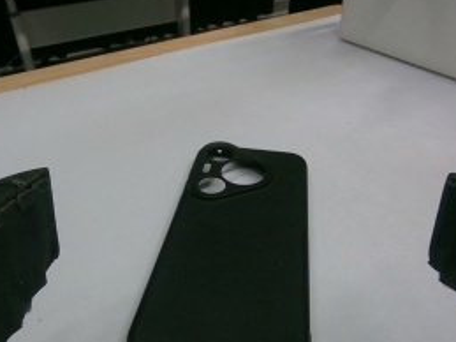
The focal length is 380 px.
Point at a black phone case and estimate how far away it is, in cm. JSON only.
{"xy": [231, 258], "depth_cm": 19.7}
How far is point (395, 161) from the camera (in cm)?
28.1
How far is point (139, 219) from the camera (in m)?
0.235
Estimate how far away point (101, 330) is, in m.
0.177
